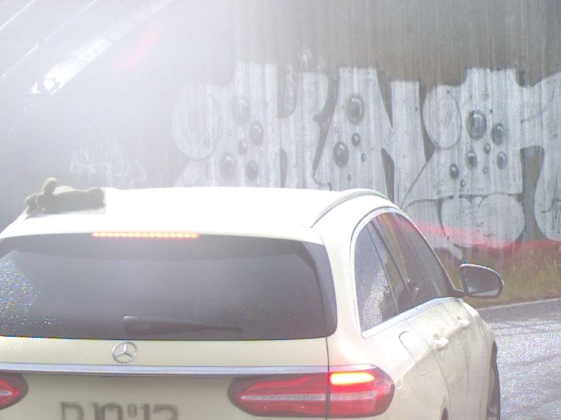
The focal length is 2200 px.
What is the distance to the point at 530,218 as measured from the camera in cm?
2364

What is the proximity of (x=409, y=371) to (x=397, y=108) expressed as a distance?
15.3 m

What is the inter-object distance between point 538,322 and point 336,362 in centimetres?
1182

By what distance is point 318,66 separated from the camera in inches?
842

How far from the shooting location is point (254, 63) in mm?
20687

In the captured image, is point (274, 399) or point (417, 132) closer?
point (274, 399)

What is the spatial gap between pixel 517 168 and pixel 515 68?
1.07 meters

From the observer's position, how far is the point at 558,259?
2377 centimetres

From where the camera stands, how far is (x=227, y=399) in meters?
6.81

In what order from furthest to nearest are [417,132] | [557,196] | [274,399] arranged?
[557,196] → [417,132] → [274,399]

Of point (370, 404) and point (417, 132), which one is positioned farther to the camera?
point (417, 132)

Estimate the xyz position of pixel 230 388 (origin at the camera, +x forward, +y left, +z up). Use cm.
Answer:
(672, 15, -54)

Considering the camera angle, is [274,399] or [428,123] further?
[428,123]

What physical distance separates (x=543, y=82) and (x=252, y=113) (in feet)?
14.9

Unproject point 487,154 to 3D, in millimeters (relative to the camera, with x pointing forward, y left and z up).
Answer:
(23220, -2189, 586)

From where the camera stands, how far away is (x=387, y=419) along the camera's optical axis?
687 cm

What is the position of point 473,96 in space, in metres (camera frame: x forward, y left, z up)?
(23.12, -2.03, 1.18)

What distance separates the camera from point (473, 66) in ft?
76.1

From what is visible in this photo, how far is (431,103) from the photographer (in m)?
22.6

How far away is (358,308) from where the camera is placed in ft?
23.1

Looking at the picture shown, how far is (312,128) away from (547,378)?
22.4ft

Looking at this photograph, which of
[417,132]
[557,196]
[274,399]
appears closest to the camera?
[274,399]

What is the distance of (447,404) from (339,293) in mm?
853
